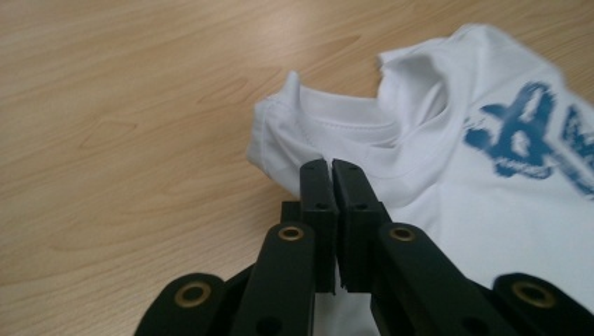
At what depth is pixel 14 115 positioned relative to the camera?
176 millimetres

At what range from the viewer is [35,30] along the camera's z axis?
212 millimetres

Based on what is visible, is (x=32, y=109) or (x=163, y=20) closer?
(x=32, y=109)

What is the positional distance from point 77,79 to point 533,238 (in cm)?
28.3

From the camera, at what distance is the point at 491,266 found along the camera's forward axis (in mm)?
144

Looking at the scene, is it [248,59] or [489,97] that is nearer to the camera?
[489,97]

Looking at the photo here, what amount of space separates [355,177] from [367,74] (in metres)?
0.142

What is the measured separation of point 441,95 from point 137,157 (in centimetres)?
18.2

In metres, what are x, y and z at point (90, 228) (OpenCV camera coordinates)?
(-0.100, 0.029, 0.146)

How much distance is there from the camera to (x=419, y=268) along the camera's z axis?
6.1cm

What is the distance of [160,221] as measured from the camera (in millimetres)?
151

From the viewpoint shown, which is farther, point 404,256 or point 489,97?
point 489,97

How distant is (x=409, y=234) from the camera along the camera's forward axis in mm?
73

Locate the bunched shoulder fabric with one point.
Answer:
(280, 132)

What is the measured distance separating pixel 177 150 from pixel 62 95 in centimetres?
8.5

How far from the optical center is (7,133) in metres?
0.169

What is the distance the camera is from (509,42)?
0.200 meters

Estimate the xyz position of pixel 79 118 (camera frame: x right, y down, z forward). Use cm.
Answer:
(-12.9, -3.0, 17.8)
